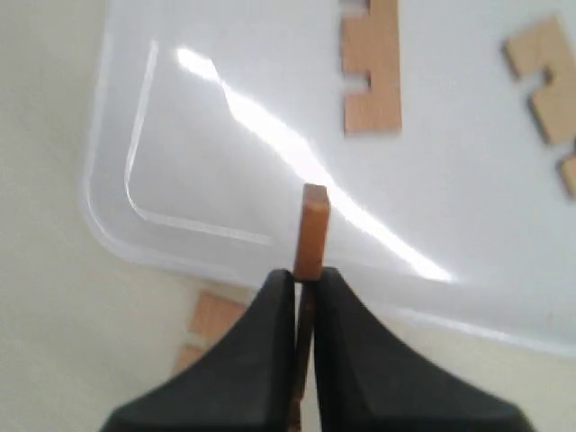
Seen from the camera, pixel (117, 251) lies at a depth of 0.208m.
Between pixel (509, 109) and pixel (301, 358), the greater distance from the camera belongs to pixel (509, 109).
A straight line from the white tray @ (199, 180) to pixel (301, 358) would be 0.114m long.
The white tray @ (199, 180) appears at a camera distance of 0.208m.
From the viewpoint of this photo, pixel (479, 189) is 0.211m away.
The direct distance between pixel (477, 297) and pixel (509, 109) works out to 0.090m.
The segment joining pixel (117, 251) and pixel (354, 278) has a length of 0.112m.
